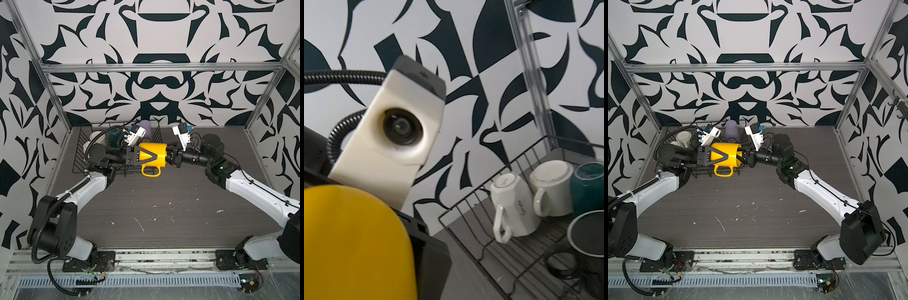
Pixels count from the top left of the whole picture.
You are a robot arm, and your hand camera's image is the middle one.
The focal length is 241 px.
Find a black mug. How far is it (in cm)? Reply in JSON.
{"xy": [600, 245], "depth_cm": 30.6}
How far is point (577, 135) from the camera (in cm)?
66.0
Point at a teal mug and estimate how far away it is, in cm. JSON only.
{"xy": [593, 189], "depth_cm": 37.4}
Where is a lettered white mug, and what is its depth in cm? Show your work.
Location: (516, 212)
Opposite edges: (500, 175), (520, 236)
Apparent size = sqrt((520 - 500)^2 + (236 - 175)^2) = 64 px
Physical size: about 12.5 cm
Distance = focal length * physical size / apparent size = 241 * 12.5 / 64 = 47.1 cm
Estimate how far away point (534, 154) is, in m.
0.764
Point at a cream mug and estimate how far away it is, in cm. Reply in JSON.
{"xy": [551, 189], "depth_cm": 46.6}
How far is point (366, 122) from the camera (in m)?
0.116
